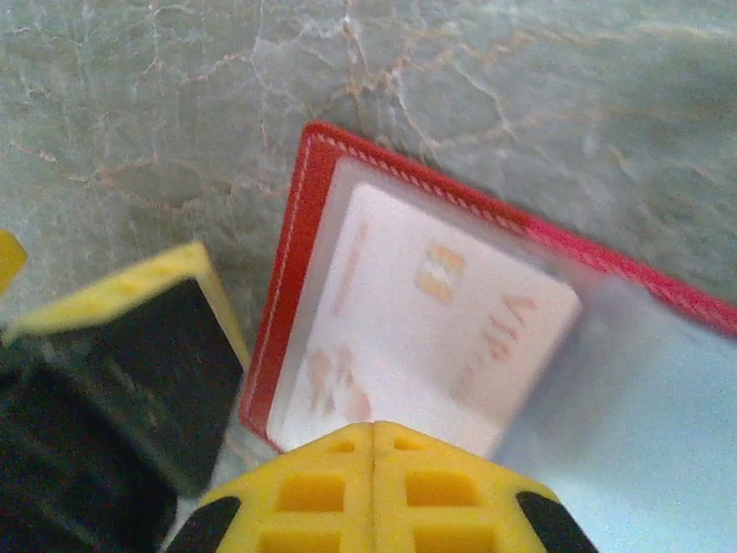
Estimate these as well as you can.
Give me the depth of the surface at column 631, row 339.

Roughly 8.9 cm

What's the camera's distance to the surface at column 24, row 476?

Roughly 8.4 cm

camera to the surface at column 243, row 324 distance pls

Roughly 15.2 cm

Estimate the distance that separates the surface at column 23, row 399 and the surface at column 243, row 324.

Roughly 7.7 cm

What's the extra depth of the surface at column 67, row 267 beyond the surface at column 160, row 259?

Roughly 8.3 cm

